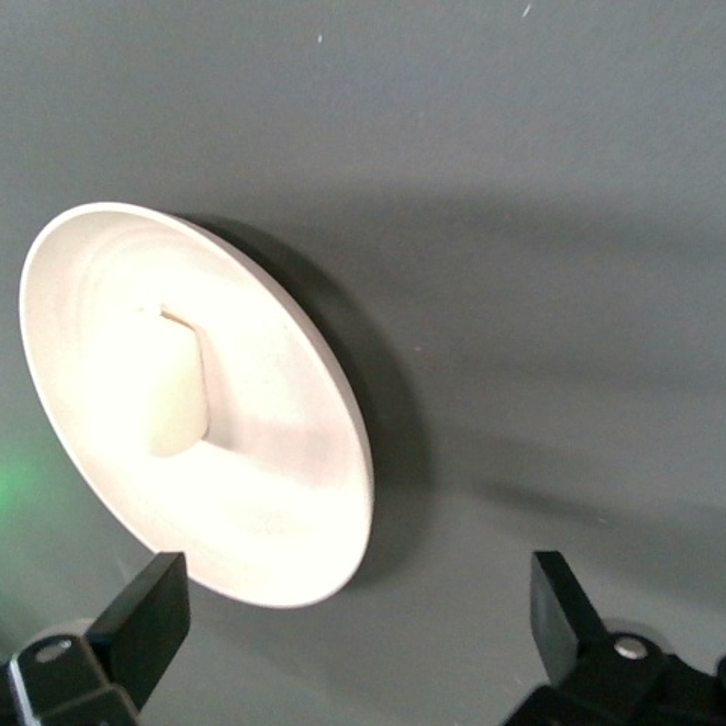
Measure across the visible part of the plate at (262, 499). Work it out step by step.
Physical span: about 19.2 cm
Edges: (59, 215), (339, 589)
Span in the image = sqrt((339 - 59)^2 + (589 - 215)^2) = 467 px
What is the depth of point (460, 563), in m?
0.247
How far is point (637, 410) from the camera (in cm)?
18.3
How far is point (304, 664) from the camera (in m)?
0.341
